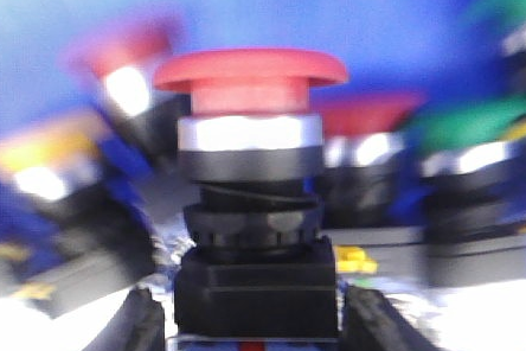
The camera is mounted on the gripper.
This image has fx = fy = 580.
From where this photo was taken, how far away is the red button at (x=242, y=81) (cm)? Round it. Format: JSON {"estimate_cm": 11}
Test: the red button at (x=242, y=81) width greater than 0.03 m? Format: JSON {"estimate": false}
